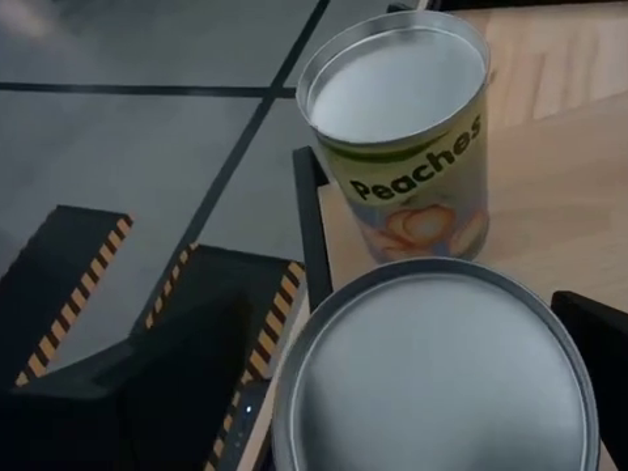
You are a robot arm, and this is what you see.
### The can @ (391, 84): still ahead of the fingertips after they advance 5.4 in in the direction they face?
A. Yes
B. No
B

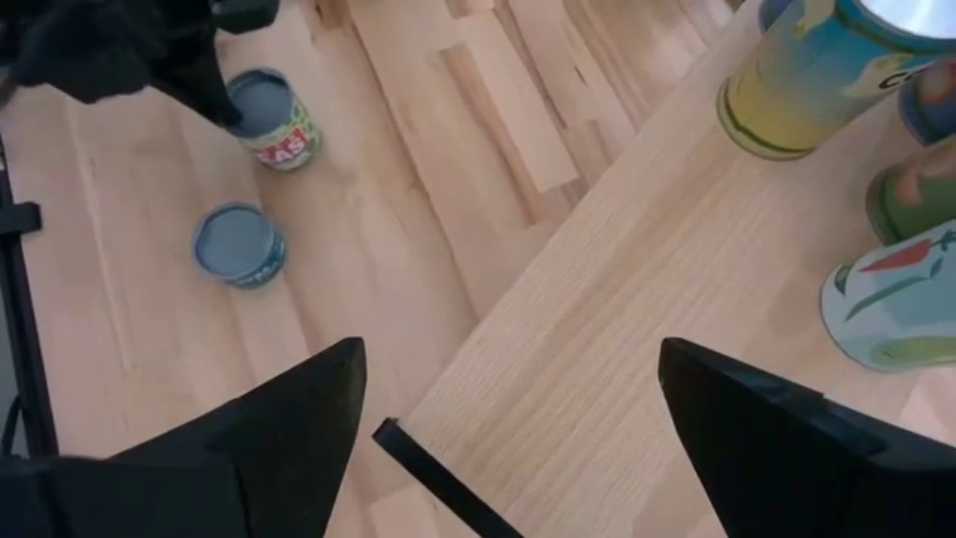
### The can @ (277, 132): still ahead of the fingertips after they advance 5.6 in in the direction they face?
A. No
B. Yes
B

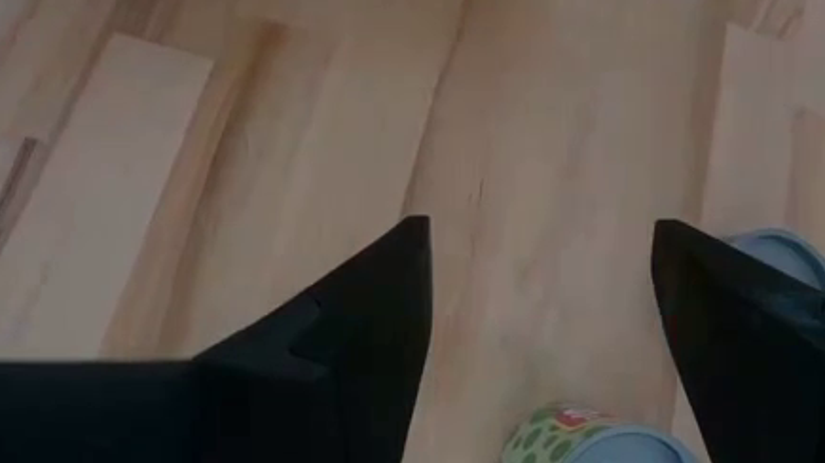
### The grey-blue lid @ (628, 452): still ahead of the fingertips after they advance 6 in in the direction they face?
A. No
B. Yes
A

